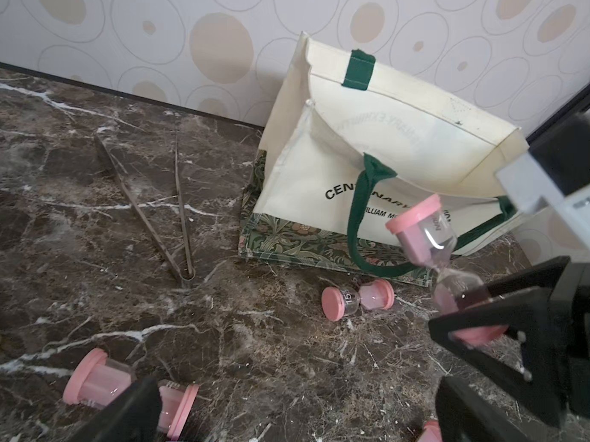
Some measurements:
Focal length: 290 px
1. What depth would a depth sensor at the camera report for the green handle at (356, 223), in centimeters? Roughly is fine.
About 30cm.
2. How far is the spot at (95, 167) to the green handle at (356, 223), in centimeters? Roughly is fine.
About 36cm.
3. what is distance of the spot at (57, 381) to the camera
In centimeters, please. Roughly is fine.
About 26cm.
